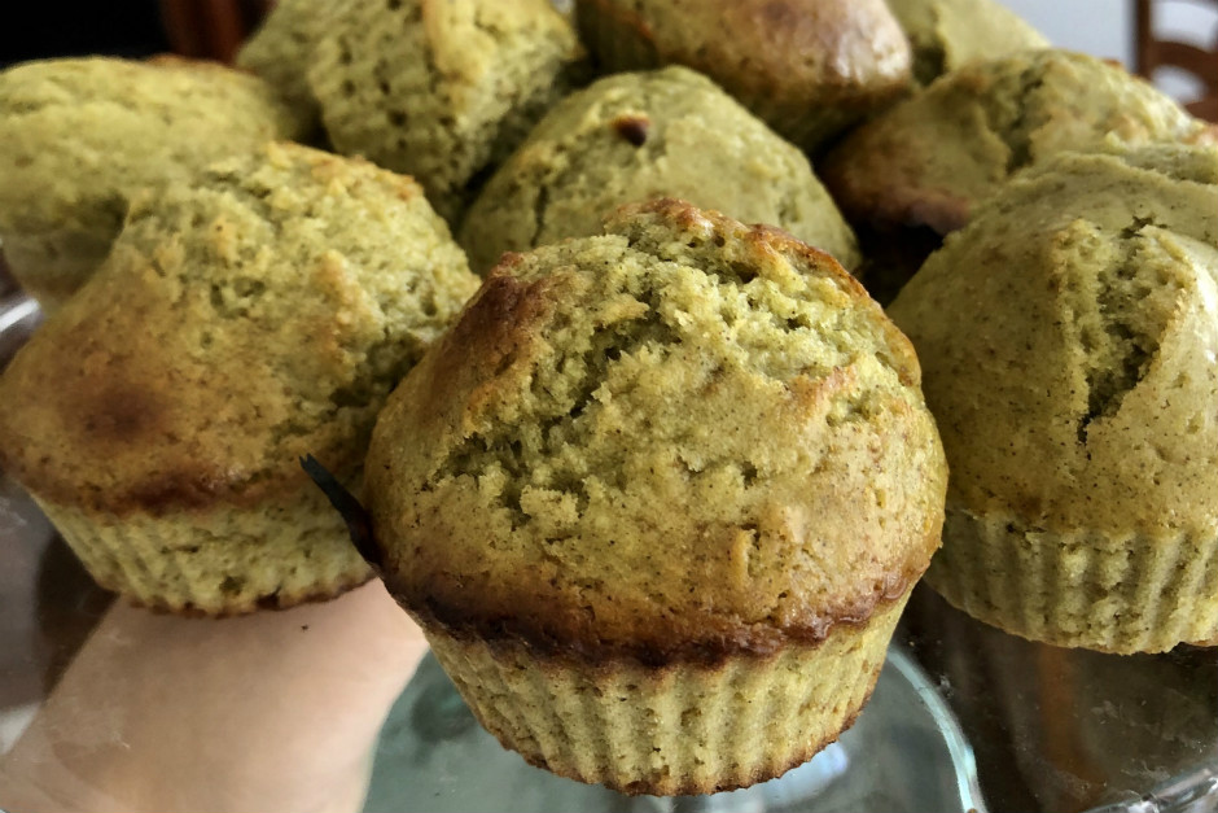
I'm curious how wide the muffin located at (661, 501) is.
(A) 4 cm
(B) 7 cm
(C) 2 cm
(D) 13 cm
B
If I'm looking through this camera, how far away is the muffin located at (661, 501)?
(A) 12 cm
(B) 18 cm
B
